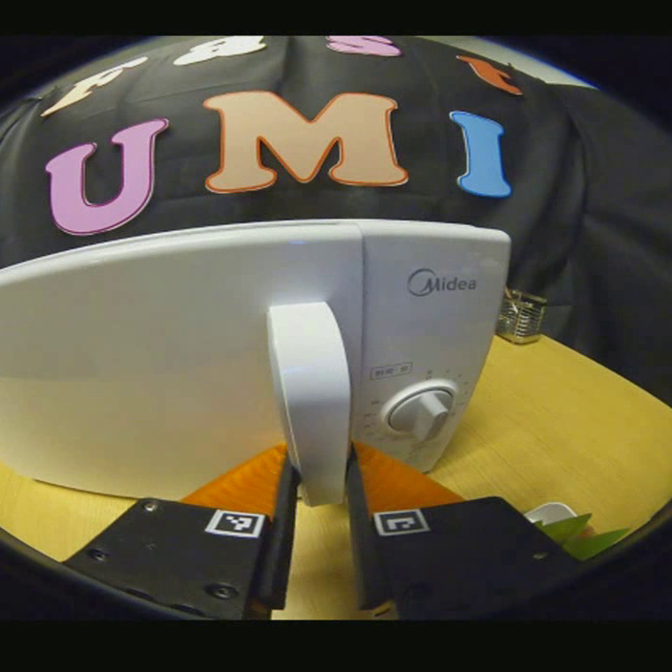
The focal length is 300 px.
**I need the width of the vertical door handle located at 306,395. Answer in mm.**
23 millimetres.

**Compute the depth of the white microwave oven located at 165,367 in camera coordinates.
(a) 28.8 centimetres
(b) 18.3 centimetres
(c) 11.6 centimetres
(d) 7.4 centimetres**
c

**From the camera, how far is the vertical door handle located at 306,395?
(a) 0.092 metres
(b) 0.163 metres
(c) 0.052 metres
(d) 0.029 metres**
a

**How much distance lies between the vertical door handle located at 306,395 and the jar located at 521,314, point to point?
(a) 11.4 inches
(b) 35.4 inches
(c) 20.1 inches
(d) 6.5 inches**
c

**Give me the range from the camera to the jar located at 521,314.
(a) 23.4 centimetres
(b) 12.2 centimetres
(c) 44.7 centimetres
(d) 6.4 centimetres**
c

